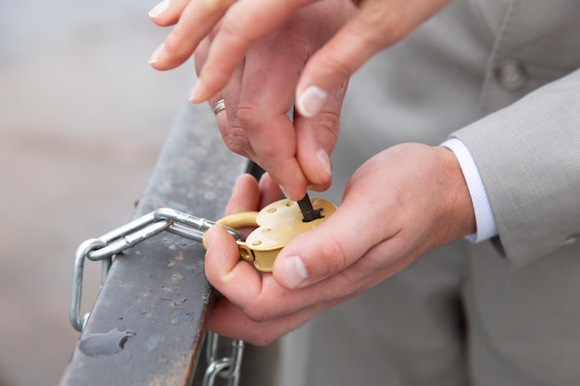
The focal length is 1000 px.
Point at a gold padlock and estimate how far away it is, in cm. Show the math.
Pixel: (273, 229)
Endpoints: (204, 244), (332, 203)
Size in the image = √((332 - 204)² + (244 - 203)²) = 134 px
Actual size ≈ 8.0 cm
Depth = focal length × actual size / size in the image = 1000 × 8.0 / 134 = 59.7 cm
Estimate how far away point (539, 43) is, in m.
0.688
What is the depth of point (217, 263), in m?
0.555
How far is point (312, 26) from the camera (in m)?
0.560
